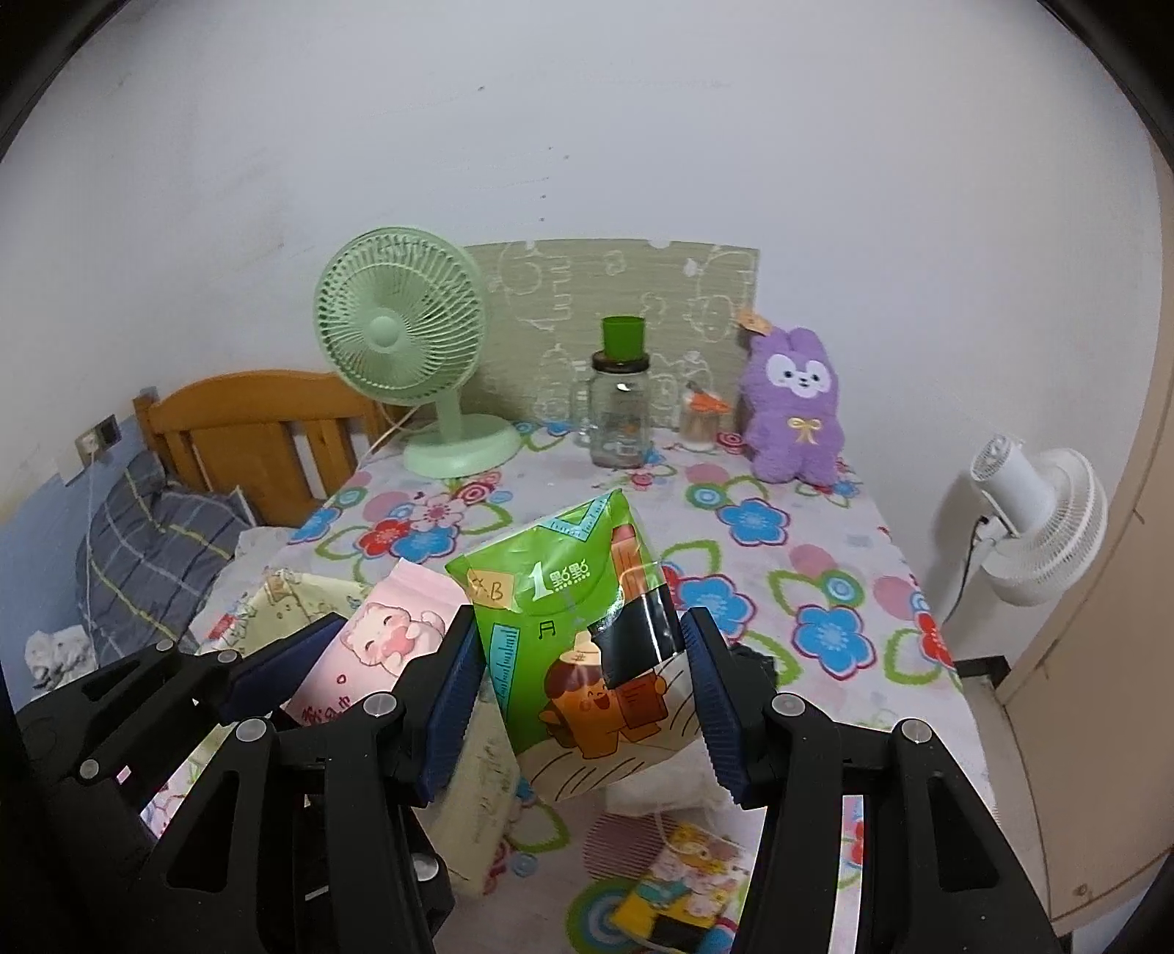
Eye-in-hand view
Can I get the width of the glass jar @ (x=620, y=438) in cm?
About 7.3 centimetres, judging by the image.

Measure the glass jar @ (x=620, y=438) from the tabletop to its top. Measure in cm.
Its top is 12.8 centimetres up.

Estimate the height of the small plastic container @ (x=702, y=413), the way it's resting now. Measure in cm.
Its top is 8.1 centimetres up.

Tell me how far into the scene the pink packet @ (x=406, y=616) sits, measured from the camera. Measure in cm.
Its depth is about 13.8 centimetres.

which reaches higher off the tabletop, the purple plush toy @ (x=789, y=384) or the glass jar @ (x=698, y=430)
The purple plush toy is taller.

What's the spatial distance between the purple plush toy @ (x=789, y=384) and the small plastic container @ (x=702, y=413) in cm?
12.4 centimetres

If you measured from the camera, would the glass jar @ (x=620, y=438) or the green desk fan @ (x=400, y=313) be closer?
The green desk fan is closest.

